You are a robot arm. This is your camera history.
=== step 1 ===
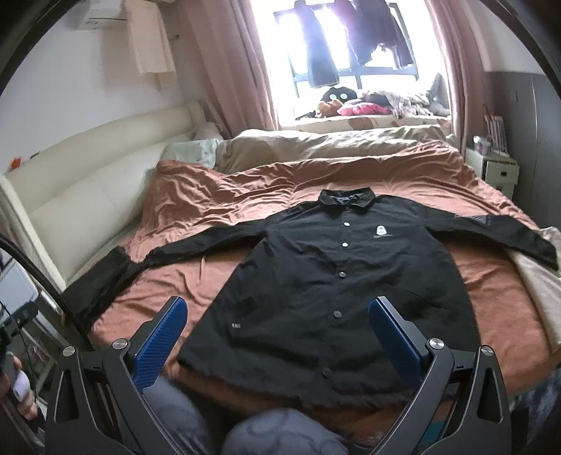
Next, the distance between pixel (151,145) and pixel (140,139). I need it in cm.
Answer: 11.0 cm
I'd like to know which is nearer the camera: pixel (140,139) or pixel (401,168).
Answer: pixel (401,168)
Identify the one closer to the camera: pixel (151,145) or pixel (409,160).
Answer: pixel (409,160)
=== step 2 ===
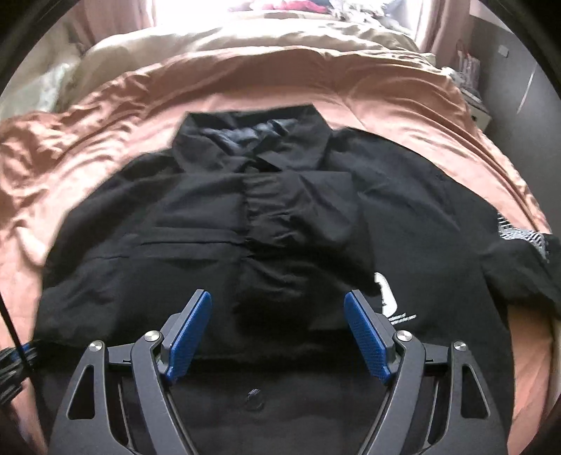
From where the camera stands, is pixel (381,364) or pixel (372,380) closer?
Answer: pixel (381,364)
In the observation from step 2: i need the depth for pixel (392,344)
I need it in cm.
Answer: 6.6 cm
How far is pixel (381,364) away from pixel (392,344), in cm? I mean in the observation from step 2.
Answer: 0.9 cm
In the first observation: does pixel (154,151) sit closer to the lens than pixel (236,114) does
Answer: yes
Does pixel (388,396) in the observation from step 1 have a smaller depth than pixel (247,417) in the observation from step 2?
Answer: no
